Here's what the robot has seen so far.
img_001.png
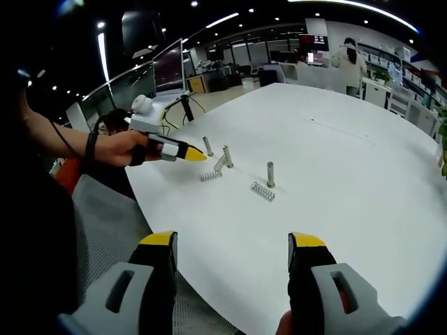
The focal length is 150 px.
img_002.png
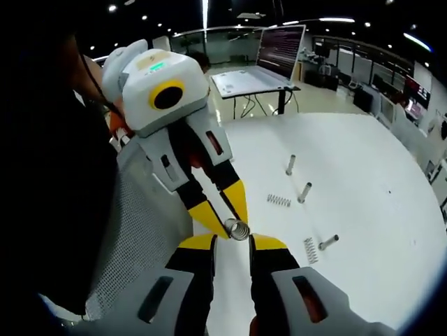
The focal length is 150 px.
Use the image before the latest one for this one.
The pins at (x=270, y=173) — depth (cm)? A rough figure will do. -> 27cm
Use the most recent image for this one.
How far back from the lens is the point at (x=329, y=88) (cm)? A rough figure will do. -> 342cm
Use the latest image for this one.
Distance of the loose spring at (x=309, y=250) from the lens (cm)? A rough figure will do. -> 22cm
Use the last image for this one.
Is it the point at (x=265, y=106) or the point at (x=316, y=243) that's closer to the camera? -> the point at (x=316, y=243)
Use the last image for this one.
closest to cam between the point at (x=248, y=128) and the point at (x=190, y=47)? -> the point at (x=248, y=128)
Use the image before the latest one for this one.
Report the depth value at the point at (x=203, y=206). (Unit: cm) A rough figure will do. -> 29cm
